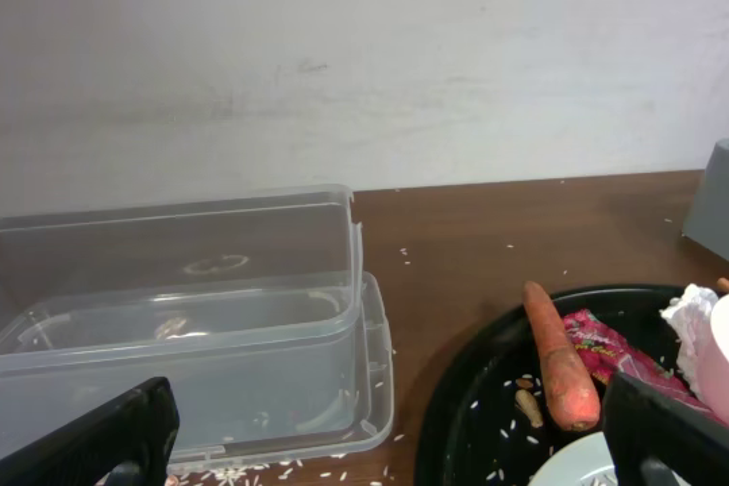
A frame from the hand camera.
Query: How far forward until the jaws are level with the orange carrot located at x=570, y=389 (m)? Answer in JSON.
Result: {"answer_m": 0.132}
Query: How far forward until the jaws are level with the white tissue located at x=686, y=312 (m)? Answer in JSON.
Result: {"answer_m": 0.179}
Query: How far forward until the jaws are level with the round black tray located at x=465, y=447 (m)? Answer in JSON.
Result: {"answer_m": 0.114}
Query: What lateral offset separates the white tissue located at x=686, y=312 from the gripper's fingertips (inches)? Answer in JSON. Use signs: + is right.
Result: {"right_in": 8.0}
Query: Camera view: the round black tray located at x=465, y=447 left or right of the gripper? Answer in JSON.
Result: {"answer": "right"}
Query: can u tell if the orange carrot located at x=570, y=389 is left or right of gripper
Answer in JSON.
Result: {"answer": "right"}
